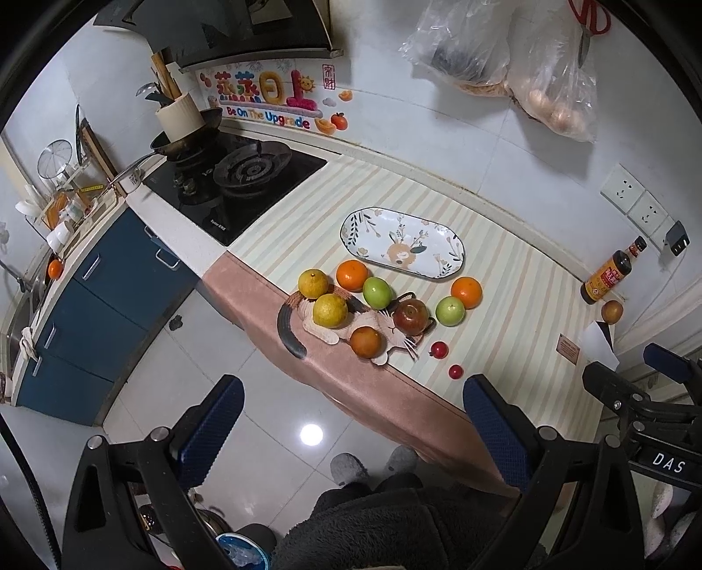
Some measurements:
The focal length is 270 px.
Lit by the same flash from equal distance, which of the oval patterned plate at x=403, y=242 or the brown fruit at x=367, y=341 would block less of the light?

The brown fruit.

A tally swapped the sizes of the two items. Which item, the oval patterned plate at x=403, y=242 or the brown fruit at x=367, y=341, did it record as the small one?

The oval patterned plate.

